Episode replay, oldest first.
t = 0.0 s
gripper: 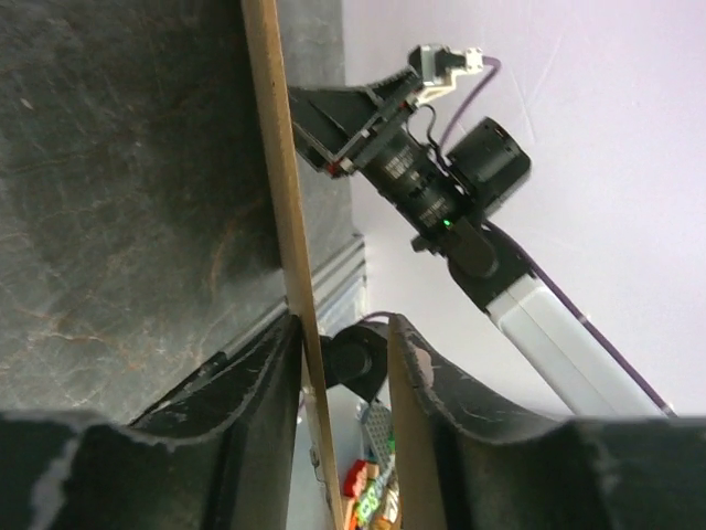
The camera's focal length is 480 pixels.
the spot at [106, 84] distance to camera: 12 in
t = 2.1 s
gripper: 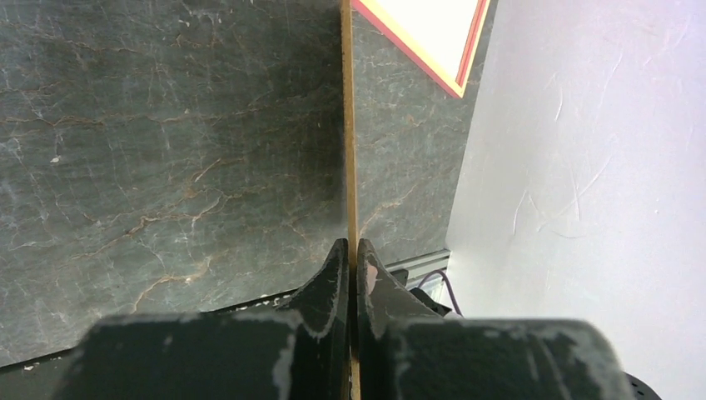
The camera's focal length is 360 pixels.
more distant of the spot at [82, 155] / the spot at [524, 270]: the spot at [524, 270]
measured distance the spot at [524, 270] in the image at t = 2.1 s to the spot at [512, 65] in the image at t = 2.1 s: 18 in
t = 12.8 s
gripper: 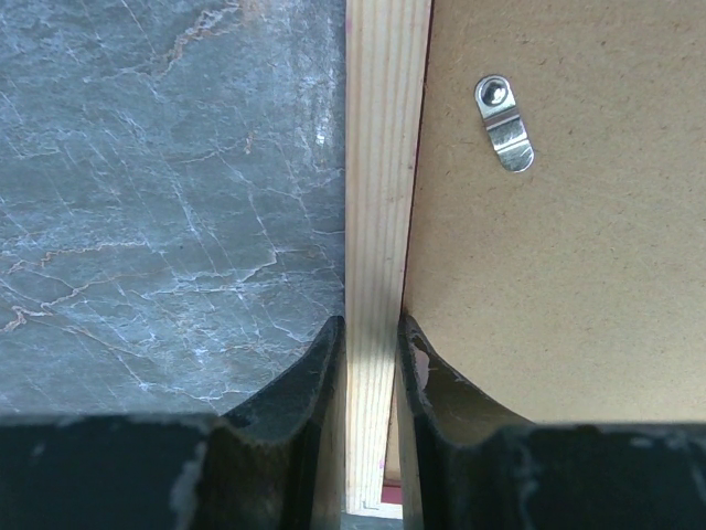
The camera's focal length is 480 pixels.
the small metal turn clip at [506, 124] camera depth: 5 in
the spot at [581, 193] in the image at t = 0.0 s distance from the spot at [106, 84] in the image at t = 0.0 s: 23 in
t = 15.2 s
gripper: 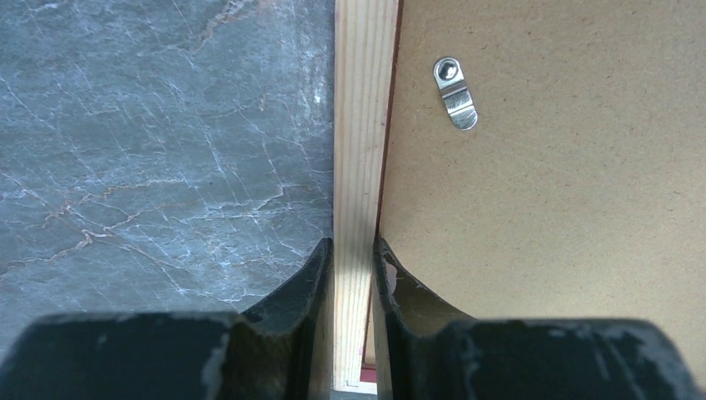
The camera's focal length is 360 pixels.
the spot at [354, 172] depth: 5 in
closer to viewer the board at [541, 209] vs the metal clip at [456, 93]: the metal clip
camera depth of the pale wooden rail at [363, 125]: 5 in
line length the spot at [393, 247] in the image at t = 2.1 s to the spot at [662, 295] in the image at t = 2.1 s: 19 in
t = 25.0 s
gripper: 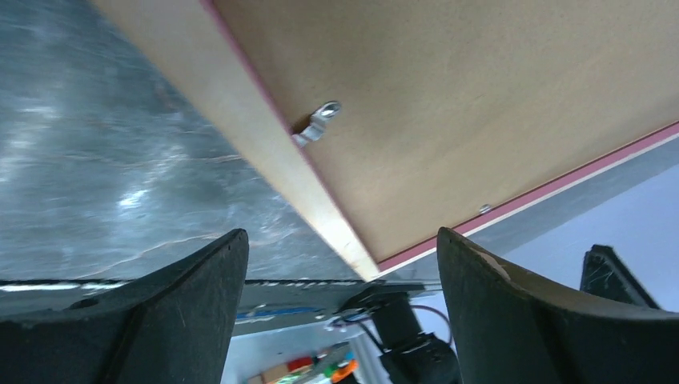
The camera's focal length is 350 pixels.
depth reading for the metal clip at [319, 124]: 5 in
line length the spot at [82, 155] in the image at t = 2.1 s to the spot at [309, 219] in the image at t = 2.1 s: 10 in
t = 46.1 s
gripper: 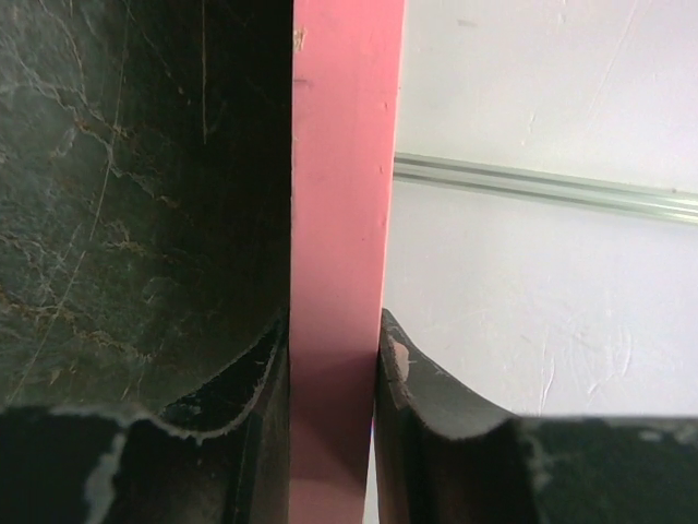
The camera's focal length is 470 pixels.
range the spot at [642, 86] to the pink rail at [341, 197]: 22 in
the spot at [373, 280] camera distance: 4 in
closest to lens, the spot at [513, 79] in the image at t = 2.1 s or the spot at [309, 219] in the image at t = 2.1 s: the spot at [309, 219] in the image at t = 2.1 s
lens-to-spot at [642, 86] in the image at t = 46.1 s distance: 20 in
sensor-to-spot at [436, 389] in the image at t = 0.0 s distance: 3 in
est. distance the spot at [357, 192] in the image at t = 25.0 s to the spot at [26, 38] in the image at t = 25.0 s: 6 in
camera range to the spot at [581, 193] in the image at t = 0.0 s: 25 in
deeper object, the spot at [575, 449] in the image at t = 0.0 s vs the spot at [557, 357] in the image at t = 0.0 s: the spot at [557, 357] in the image at t = 0.0 s
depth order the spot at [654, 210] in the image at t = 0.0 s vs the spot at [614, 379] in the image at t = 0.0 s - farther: the spot at [654, 210] in the image at t = 0.0 s
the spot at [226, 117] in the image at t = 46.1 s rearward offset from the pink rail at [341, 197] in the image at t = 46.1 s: 5 in
